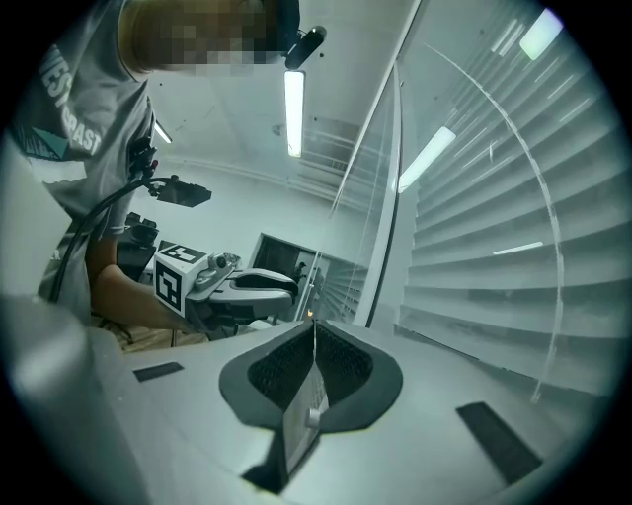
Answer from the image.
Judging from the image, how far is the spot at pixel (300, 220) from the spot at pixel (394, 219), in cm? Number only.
309
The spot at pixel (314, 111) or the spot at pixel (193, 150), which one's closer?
spot at pixel (314, 111)
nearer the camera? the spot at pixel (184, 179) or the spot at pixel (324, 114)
spot at pixel (324, 114)
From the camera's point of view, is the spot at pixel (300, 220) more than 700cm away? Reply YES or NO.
NO.
